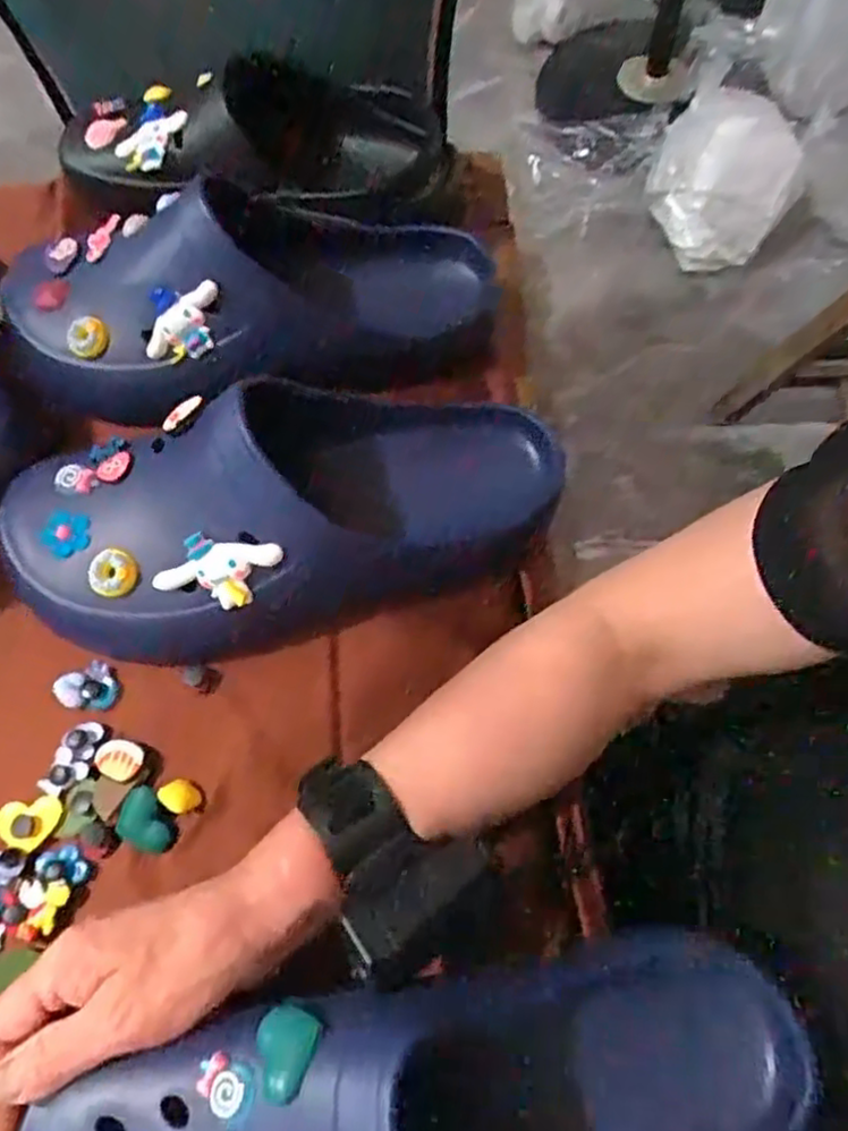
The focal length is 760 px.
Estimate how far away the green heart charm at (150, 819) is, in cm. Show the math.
Edges: (145, 785), (145, 853)
Physical size ≈ 3.4 cm
Size in pixels = 853 - 785 = 68 px
Depth = focal length · physical size / size in pixels = 760 · 3.4 / 68 = 38.0 cm
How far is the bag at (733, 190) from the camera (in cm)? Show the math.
Edges: (723, 86), (723, 269)
Physical size ≈ 29.4 cm
Size in pixels = 269 - 86 = 183 px
Depth = focal length · physical size / size in pixels = 760 · 29.4 / 183 = 122.1 cm
